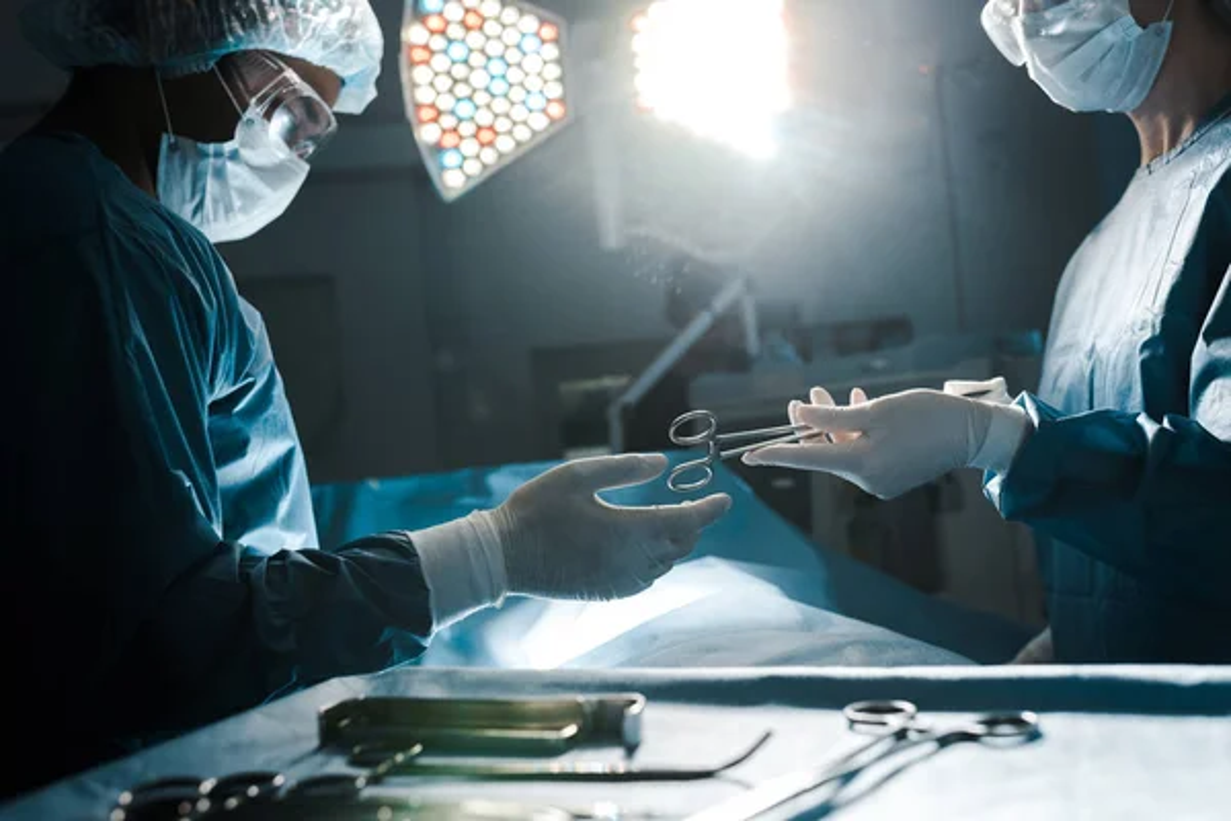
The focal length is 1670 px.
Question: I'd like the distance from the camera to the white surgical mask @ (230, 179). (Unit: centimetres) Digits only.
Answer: 141.9

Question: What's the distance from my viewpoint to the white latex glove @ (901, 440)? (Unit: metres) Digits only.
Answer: 1.262

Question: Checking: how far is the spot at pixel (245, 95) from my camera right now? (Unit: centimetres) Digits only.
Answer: 132.6

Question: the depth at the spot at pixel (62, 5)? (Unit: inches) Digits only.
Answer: 50.2

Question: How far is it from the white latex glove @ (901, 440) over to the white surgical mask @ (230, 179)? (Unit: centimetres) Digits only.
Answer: 60.6

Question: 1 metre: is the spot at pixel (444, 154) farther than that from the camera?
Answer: yes

